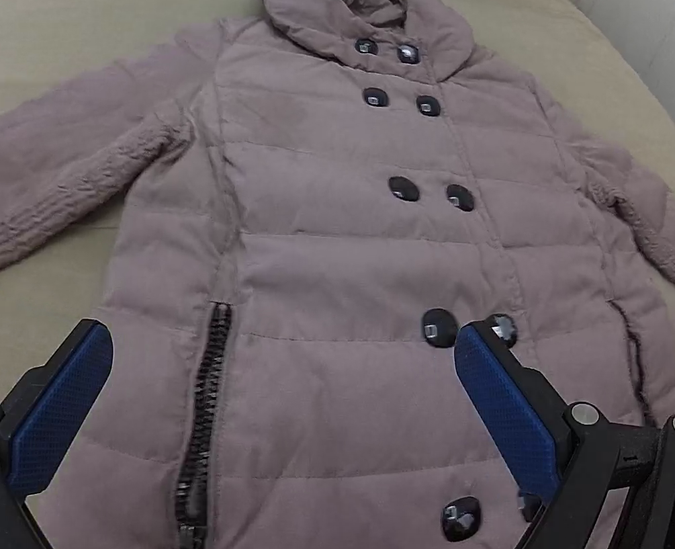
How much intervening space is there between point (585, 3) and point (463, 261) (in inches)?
80.43

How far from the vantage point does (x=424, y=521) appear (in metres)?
0.20

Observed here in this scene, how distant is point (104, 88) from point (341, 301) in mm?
295

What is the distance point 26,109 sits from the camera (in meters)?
0.29

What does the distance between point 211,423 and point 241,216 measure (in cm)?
14.3

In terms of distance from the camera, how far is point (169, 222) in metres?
0.27

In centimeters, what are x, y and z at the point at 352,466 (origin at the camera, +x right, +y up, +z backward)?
(1.1, -10.6, -21.2)

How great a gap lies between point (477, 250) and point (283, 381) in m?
0.17

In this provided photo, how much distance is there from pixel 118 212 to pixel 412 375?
0.23 metres

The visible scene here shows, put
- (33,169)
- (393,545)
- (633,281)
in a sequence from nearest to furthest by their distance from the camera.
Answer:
(393,545) → (33,169) → (633,281)

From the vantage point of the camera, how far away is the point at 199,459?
0.20 m

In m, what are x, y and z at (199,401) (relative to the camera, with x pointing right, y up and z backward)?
(-0.073, -0.072, -0.214)

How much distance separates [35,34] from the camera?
0.38 meters

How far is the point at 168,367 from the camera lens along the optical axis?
221 millimetres

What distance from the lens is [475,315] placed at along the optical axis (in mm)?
280

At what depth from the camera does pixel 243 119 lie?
32.5 cm

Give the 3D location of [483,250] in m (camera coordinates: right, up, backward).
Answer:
(0.113, 0.016, -0.308)

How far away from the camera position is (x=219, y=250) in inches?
10.74

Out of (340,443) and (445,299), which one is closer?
(340,443)

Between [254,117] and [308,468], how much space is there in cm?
27.5

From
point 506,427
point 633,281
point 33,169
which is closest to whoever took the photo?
point 506,427

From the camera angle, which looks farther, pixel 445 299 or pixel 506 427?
pixel 445 299
